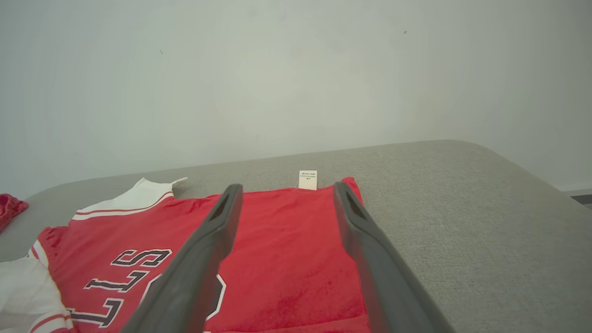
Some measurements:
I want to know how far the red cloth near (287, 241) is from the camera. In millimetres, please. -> 249
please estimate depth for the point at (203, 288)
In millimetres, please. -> 67
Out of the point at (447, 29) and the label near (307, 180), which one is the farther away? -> point at (447, 29)
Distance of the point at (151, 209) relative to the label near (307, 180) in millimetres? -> 232
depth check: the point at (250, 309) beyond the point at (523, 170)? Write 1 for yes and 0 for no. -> 0
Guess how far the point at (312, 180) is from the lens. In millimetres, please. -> 323
